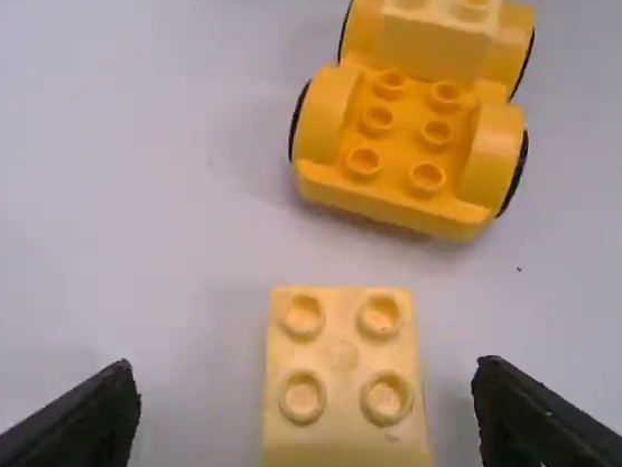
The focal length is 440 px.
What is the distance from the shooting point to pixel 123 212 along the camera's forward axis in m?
0.132

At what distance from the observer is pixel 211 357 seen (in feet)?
0.364

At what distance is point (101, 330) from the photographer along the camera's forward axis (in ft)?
0.373

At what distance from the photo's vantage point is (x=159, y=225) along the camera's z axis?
13.0 centimetres

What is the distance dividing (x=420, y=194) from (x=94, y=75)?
13.2 cm

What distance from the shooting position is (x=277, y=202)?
13.5cm

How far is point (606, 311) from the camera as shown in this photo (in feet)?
0.389

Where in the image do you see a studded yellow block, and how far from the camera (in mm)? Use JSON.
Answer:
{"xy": [342, 445], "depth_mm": 82}

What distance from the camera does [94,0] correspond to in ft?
0.615

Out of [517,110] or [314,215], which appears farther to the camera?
[314,215]

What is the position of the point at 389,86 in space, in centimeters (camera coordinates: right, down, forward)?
(2.3, -4.3, 12.6)

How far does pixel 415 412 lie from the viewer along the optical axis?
85 mm

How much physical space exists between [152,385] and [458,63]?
120mm

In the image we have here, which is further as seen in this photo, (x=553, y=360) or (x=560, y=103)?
(x=560, y=103)

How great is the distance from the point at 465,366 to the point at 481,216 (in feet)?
0.124

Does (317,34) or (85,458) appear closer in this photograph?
(85,458)

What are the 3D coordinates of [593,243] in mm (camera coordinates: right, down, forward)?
(83, 3, 129)

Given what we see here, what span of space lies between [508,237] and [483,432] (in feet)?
0.197
